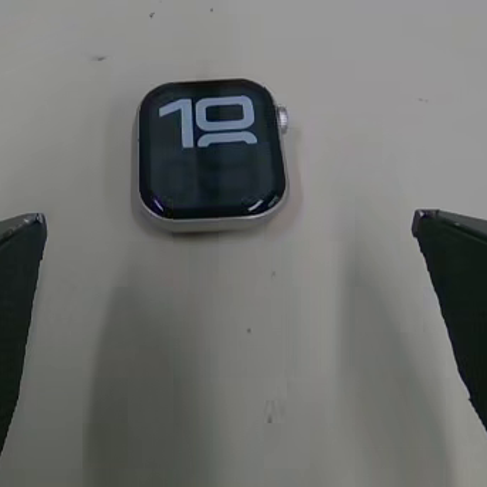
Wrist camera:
Question: Is the breadth of the watch at column 209, row 137 smaller than 8.1 centimetres? True or false?
Answer: true

Question: Along the viewing direction, how far away is the watch at column 209, row 137, in cm? No need to be exact. Spell it out.
Answer: thirteen centimetres

